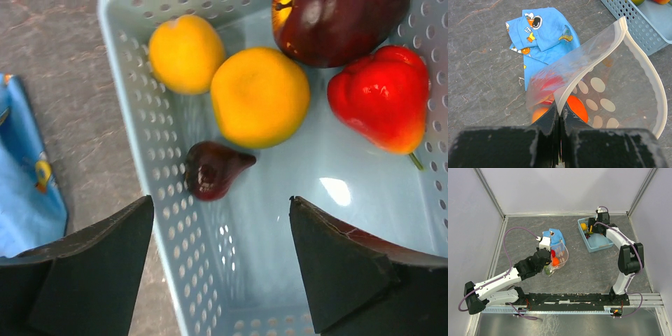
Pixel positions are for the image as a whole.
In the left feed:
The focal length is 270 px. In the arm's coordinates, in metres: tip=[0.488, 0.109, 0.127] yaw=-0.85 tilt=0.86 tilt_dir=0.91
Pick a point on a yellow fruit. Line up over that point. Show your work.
Yellow fruit: at (185, 52)
Spot straight below the gripper: (245, 181)
Offset right in the picture: about -0.036 m
Offset up in the picture: about 0.100 m
Picture right, in the arm's axes = (cos(yaw), sin(yaw)) = (cos(-0.85), sin(-0.85)) = (0.660, -0.751)
Picture up, in the arm's axes = (-sin(yaw), cos(yaw)) = (0.751, 0.660)
Move = offset right * picture right + offset up * picture up = -0.036 * (0.660, -0.751) + 0.100 * (0.751, 0.660) = (0.051, 0.093) m
New position = tip + move = (0.488, 0.109) + (0.051, 0.093) = (0.539, 0.202) m
Length of the move = sqrt(0.051^2 + 0.093^2) = 0.106 m
Lined up before moving (within 0.02 m)? 0.106 >= 0.02, so no
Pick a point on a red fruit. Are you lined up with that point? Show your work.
Red fruit: at (381, 94)
Spot straight below the gripper: (245, 181)
Offset right in the picture: about 0.094 m
Offset up in the picture: about 0.062 m
Picture right, in the arm's axes = (cos(yaw), sin(yaw)) = (cos(-0.85), sin(-0.85)) = (0.660, -0.751)
Picture up, in the arm's axes = (-sin(yaw), cos(yaw)) = (0.751, 0.660)
Move = offset right * picture right + offset up * picture up = 0.094 * (0.660, -0.751) + 0.062 * (0.751, 0.660) = (0.109, -0.030) m
New position = tip + move = (0.488, 0.109) + (0.109, -0.030) = (0.597, 0.079) m
Length of the move = sqrt(0.109^2 + (-0.030)^2) = 0.113 m
Lined up (within 0.02 m)? 0.113 >= 0.02, so no
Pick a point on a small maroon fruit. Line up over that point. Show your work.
Small maroon fruit: at (214, 168)
Spot straight below the gripper: (245, 181)
Offset right in the picture: about -0.019 m
Offset up in the picture: about 0.014 m
Picture right, in the arm's axes = (cos(yaw), sin(yaw)) = (cos(-0.85), sin(-0.85)) = (0.660, -0.751)
Picture up, in the arm's axes = (-sin(yaw), cos(yaw)) = (0.751, 0.660)
Move = offset right * picture right + offset up * picture up = -0.019 * (0.660, -0.751) + 0.014 * (0.751, 0.660) = (-0.002, 0.024) m
New position = tip + move = (0.488, 0.109) + (-0.002, 0.024) = (0.486, 0.133) m
Length of the move = sqrt((-0.002)^2 + 0.024^2) = 0.024 m
Lined up before moving (within 0.02 m)? 0.024 >= 0.02, so no
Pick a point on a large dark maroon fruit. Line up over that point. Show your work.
Large dark maroon fruit: at (336, 28)
Spot straight below the gripper: (245, 181)
Offset right in the picture: about 0.066 m
Offset up in the picture: about 0.103 m
Picture right, in the arm's axes = (cos(yaw), sin(yaw)) = (cos(-0.85), sin(-0.85)) = (0.660, -0.751)
Picture up, in the arm's axes = (-sin(yaw), cos(yaw)) = (0.751, 0.660)
Move = offset right * picture right + offset up * picture up = 0.066 * (0.660, -0.751) + 0.103 * (0.751, 0.660) = (0.121, 0.018) m
New position = tip + move = (0.488, 0.109) + (0.121, 0.018) = (0.609, 0.127) m
Length of the move = sqrt(0.121^2 + 0.018^2) = 0.122 m
Lined up before moving (within 0.02 m)? 0.122 >= 0.02, so no
